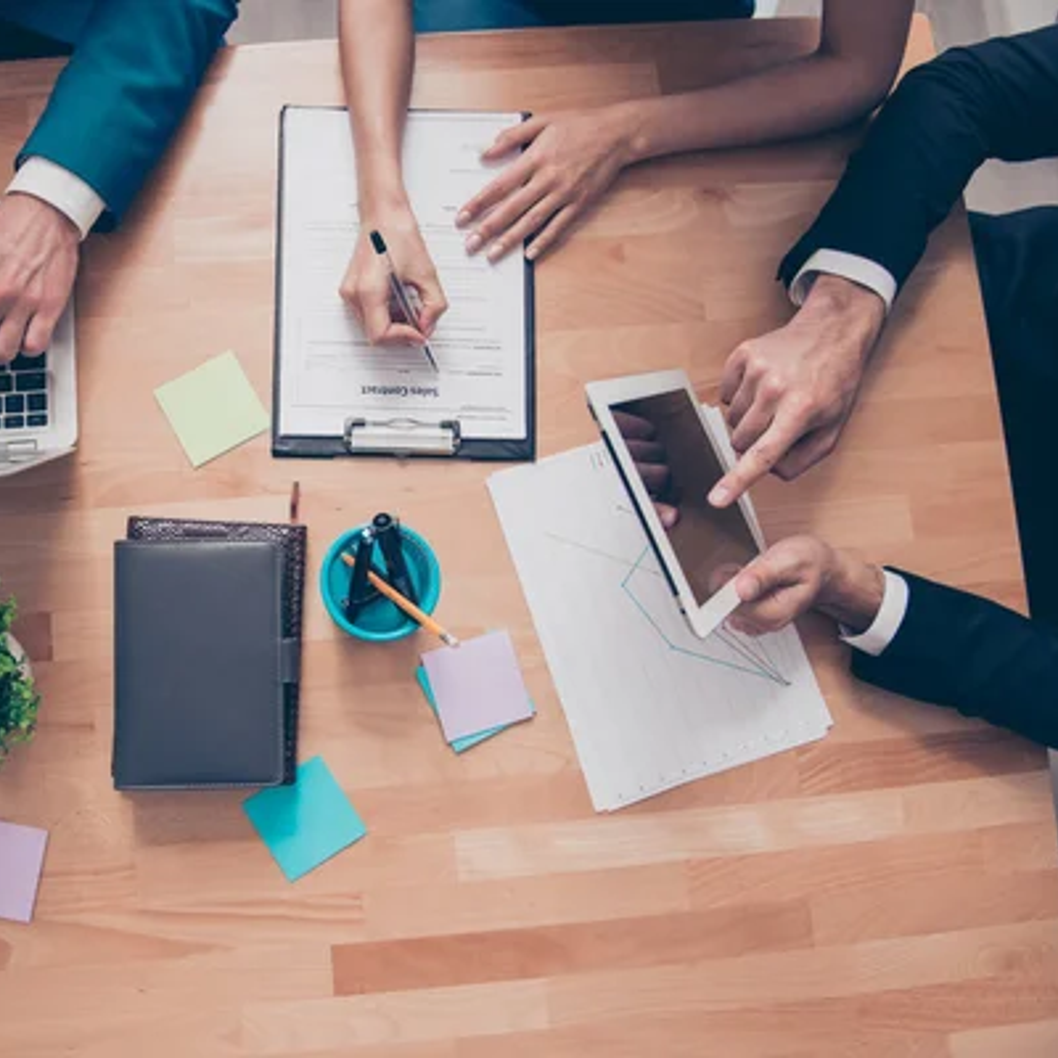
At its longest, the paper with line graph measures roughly 31.6 centimetres.
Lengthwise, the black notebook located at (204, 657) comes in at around 21.0 centimetres.
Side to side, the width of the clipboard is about 26.7 centimetres.
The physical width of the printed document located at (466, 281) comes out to 22.0 centimetres.
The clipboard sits 114.4 centimetres from the camera.
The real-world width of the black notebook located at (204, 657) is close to 14.4 centimetres.
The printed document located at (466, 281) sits 117.1 centimetres from the camera.
